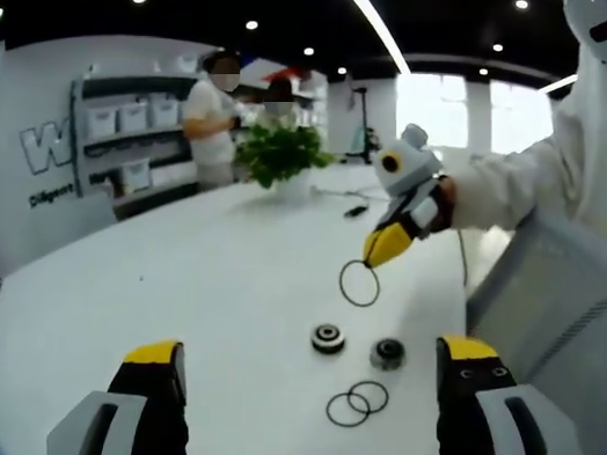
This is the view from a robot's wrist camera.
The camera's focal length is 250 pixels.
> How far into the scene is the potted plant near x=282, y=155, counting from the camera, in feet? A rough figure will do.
3
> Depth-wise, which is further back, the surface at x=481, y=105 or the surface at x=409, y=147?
surface at x=481, y=105
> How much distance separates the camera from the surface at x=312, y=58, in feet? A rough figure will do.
14
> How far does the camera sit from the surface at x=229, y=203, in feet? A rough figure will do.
3
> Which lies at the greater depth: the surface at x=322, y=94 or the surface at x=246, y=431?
surface at x=322, y=94
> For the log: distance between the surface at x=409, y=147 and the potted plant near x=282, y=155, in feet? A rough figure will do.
2
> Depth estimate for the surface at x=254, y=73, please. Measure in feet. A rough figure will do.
11
